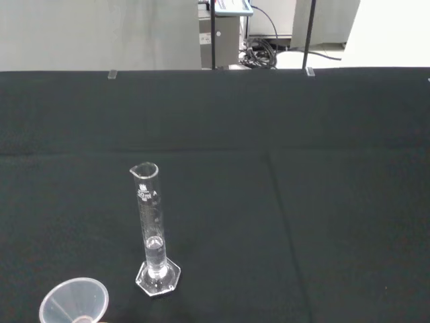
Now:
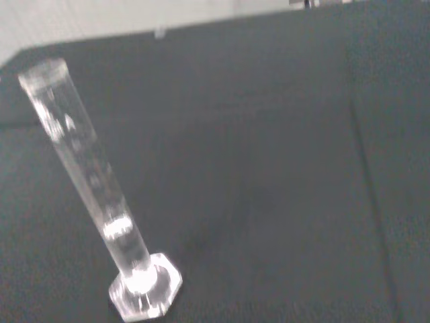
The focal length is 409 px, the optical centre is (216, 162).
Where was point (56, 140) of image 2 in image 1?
[145, 200]
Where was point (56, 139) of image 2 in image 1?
[145, 200]
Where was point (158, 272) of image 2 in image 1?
[168, 267]
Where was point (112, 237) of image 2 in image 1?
[152, 247]
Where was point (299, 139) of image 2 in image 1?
[236, 179]
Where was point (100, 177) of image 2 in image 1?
[159, 218]
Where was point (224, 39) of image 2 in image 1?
[168, 87]
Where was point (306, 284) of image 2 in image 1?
[251, 270]
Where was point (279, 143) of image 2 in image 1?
[224, 181]
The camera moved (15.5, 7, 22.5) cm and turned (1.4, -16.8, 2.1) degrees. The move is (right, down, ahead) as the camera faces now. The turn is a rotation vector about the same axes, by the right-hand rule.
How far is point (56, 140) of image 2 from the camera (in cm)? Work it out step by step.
Same point in image 1: (145, 200)
Lens distortion: small
With the camera's turn undone = (145, 200) rotated by (-1.4, 16.8, -2.1) degrees = (267, 210)
Shift in x = 267 - 56 = 211 px
Pixels from centre = 267 - 216 = 51 px
Depth = (focal length × move right - pixels from centre × move ahead) / shift = (409 × 15.5 - 51 × 22.5) / 211 = (6339.5 - 1147.5) / 211 = 5192 / 211 = 24.6 cm
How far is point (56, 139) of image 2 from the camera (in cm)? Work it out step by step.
Same point in image 1: (145, 200)
Lens distortion: small
With the camera's turn undone = (145, 200) rotated by (-1.4, 16.8, -2.1) degrees = (267, 210)
Shift in x = 267 - 56 = 211 px
Pixels from centre = 267 - 216 = 51 px
Depth = (focal length × move right - pixels from centre × move ahead) / shift = (409 × 15.5 - 51 × 22.5) / 211 = (6339.5 - 1147.5) / 211 = 5192 / 211 = 24.6 cm
